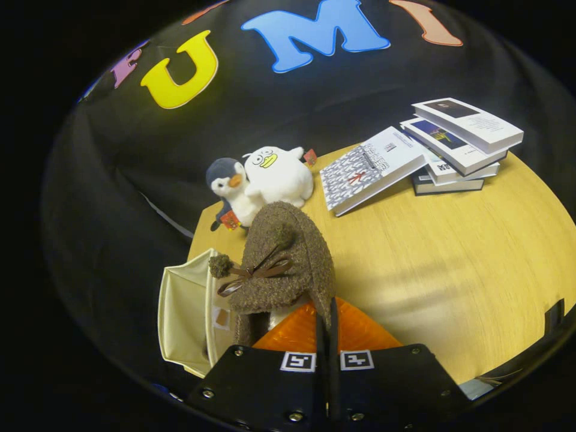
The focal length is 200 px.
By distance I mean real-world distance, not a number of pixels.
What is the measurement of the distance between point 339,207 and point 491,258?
342 millimetres

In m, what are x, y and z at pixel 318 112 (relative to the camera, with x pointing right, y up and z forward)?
(0.075, 0.354, 0.506)

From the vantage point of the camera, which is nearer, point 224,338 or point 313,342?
point 313,342

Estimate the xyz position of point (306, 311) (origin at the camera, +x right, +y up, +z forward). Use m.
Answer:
(0.009, -0.072, 0.115)

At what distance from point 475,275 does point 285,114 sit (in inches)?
25.93

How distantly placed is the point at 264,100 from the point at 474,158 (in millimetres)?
560

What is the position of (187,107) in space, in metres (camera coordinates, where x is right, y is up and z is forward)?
(-0.359, 0.409, 0.493)

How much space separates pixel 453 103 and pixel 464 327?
0.62 metres

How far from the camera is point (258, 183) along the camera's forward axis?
0.48 meters

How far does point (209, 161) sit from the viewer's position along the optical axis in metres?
0.69

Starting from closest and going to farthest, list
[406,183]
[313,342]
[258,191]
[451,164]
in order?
[313,342] < [451,164] < [406,183] < [258,191]

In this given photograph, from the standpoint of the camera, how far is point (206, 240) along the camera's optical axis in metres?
0.68

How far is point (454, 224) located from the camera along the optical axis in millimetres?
277

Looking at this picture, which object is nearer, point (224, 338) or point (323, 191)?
point (224, 338)

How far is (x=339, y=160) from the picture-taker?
494 millimetres

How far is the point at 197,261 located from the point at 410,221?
420 millimetres

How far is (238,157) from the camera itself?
666 mm

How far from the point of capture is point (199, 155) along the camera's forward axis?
66.3 cm

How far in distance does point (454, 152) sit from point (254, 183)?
457 mm

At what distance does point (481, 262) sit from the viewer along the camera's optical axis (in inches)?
8.22

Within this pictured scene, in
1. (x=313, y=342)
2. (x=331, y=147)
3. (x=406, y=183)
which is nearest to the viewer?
(x=313, y=342)

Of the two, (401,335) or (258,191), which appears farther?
(258,191)

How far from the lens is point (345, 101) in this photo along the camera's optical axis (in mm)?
463
